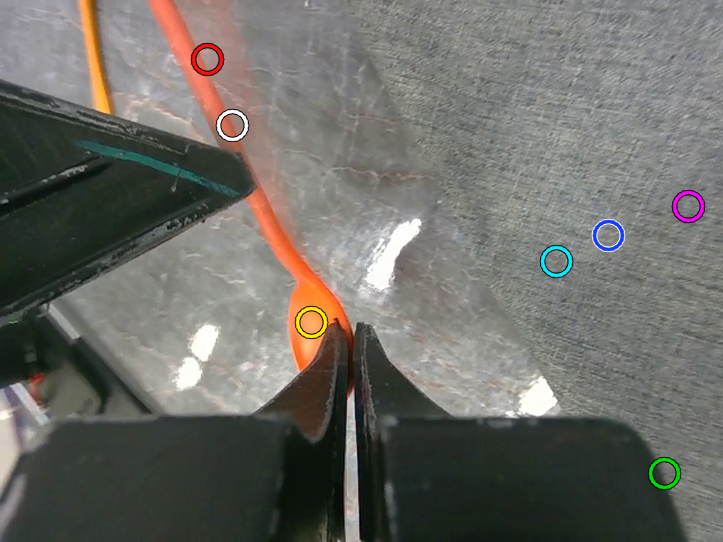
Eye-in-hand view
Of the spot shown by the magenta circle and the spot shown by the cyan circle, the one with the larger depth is the spot shown by the cyan circle.
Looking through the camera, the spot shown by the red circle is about 22 cm away.
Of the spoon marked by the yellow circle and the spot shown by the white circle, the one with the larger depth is the spot shown by the white circle.
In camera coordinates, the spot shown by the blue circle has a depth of 15 cm.
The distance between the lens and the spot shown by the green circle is 16 cm.
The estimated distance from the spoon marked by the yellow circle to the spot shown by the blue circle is 11 cm.
